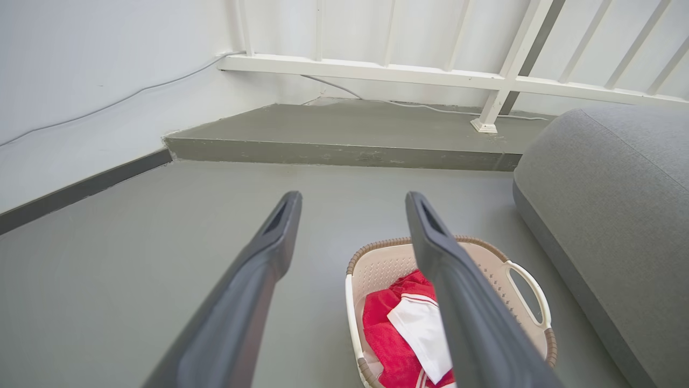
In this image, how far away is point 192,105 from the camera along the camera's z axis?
73.0 cm

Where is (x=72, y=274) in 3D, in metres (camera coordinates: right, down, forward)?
(-0.537, 0.180, 0.495)

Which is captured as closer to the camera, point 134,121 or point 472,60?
point 134,121

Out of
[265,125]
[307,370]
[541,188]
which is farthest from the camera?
[265,125]

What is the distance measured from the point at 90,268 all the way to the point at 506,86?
45.93 inches

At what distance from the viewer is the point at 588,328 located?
488mm

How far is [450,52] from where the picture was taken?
0.745 m

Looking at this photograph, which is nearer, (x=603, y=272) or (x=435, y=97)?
(x=603, y=272)

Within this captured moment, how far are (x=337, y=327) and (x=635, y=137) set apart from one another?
61.9 cm

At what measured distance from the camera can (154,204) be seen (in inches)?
25.31

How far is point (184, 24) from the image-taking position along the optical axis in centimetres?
61.2

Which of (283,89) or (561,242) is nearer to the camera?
(561,242)

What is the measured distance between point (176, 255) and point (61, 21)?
0.499 metres

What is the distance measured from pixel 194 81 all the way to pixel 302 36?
0.377 m

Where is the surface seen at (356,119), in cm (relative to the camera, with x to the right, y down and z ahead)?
(4.5, -22.2, 89.6)

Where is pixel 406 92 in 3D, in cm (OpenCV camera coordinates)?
(24.8, -35.8, 102.2)

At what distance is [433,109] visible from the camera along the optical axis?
100.3 centimetres

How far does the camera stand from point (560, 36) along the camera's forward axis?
888mm

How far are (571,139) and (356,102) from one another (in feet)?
2.202

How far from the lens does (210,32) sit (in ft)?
2.174

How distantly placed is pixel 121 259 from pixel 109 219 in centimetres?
13.4

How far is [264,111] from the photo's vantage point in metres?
0.878

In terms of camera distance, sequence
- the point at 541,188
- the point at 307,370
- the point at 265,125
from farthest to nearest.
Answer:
the point at 265,125
the point at 541,188
the point at 307,370
